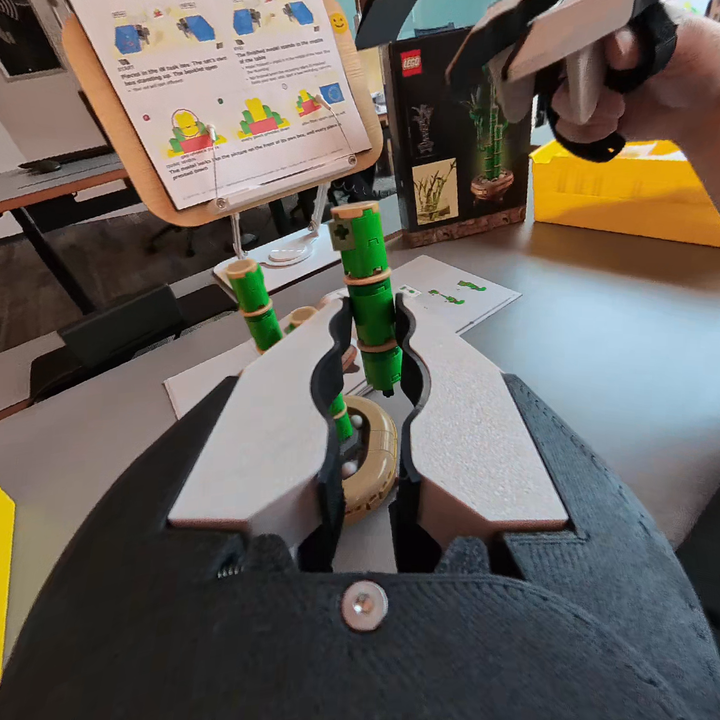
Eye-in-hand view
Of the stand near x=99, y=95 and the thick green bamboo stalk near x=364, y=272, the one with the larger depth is the stand.
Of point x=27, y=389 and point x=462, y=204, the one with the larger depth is point x=462, y=204.
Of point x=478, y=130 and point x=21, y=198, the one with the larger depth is point x=21, y=198.
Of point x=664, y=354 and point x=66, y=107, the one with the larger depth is point x=66, y=107.
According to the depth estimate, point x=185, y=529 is 6.7 cm from the camera.
